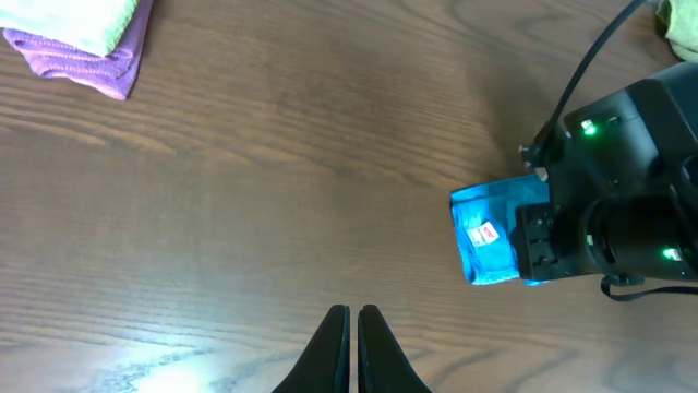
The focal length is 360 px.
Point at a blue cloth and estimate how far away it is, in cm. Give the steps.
Location: (485, 202)
Edges: (496, 181), (516, 277)
Apparent size = √((516 − 496)² + (277 − 181)²) = 98 px
Real size ≈ 10.9 cm
Distance from the camera = focal length × real size / apparent size = 360 × 10.9 / 98 = 40.0 cm
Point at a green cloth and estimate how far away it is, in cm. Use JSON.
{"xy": [85, 23], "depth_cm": 29.5}
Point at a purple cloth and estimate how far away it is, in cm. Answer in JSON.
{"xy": [57, 60], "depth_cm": 31.0}
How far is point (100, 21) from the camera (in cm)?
30.1
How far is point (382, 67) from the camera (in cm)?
42.6
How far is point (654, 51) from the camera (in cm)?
56.1
